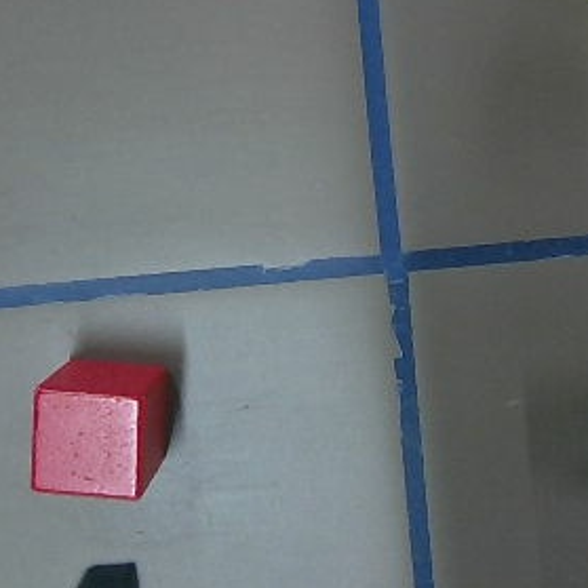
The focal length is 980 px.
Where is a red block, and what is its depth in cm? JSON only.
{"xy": [104, 414], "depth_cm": 42.3}
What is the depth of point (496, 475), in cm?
47.8
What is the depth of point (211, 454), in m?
0.480
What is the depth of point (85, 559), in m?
0.487
